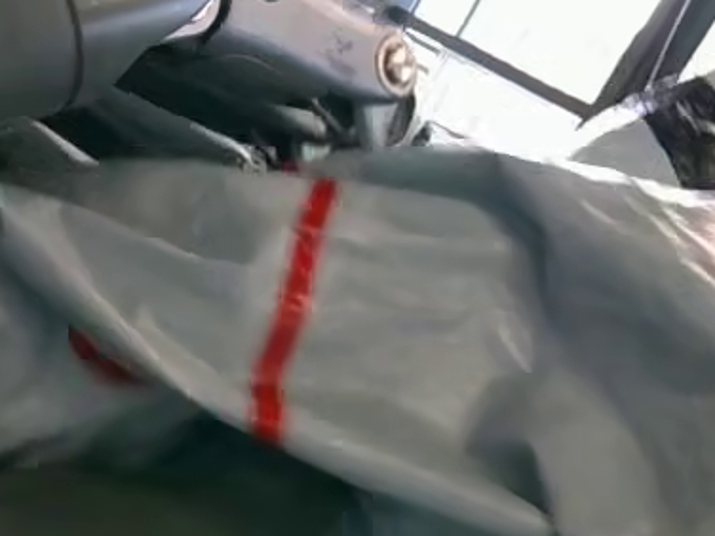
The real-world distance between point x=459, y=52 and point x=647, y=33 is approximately 0.63 metres.
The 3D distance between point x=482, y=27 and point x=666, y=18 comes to 0.62 metres.
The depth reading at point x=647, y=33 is 2.51 metres.
